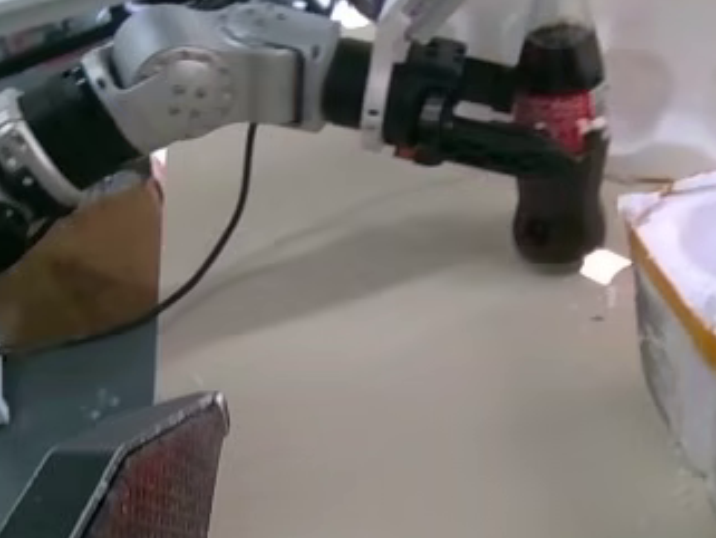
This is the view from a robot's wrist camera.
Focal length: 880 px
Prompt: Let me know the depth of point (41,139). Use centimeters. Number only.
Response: 47.3

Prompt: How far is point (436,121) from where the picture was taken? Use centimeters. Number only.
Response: 46.3

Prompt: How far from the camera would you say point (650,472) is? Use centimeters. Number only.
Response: 38.8

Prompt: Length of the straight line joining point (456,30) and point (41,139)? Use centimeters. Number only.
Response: 23.5

